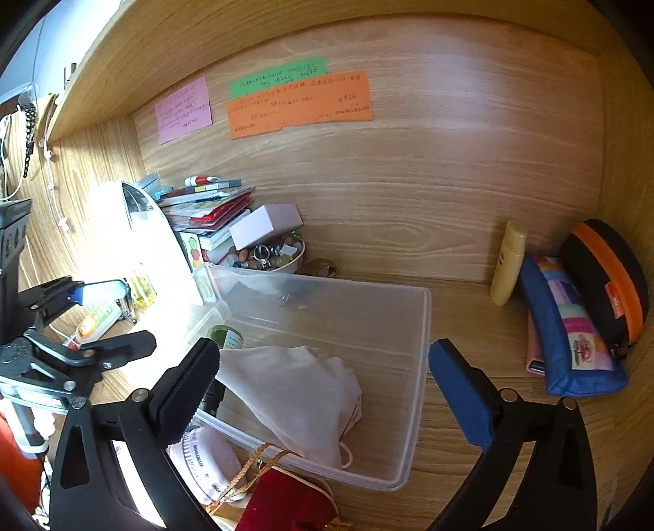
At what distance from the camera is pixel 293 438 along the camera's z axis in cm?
11.7

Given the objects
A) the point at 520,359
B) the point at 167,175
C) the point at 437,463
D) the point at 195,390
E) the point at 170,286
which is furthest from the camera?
the point at 167,175

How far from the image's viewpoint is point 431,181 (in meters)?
0.267

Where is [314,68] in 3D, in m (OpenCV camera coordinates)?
(-0.010, -0.244, 0.231)

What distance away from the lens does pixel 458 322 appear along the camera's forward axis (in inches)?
10.15

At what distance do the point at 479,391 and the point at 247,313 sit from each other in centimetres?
29.6

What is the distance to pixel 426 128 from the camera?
23.4 centimetres

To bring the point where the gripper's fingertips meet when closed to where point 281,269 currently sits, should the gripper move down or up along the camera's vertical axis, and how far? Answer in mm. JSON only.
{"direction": "up", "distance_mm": 39}

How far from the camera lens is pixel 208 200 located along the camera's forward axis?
0.305 metres

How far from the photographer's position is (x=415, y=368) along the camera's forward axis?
0.724ft

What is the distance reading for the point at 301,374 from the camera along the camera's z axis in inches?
6.25

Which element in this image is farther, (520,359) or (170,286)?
(170,286)

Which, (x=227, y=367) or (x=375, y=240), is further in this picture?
(x=375, y=240)

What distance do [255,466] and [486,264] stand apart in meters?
0.351

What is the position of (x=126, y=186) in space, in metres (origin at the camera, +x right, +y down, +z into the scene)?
(-0.232, -0.102, 0.219)

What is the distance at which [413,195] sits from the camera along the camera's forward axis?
28.5 centimetres

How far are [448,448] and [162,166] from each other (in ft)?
1.962

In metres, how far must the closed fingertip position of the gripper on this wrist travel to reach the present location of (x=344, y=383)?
0.057

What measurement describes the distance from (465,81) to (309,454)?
354mm

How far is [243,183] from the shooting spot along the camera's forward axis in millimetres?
360

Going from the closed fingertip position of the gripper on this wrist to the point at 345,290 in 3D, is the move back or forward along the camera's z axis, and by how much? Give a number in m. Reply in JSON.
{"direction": "forward", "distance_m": 0.103}

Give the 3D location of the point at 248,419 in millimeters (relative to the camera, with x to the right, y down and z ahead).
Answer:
(-68, 134, 195)

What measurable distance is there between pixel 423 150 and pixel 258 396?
0.288m

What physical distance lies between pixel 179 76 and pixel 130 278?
366 mm

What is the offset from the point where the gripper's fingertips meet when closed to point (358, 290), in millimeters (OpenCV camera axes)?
(31, -20, 97)

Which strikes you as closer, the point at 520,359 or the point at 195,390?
the point at 195,390

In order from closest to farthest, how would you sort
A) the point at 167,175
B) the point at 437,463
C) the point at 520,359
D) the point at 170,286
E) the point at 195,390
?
the point at 195,390
the point at 437,463
the point at 520,359
the point at 170,286
the point at 167,175
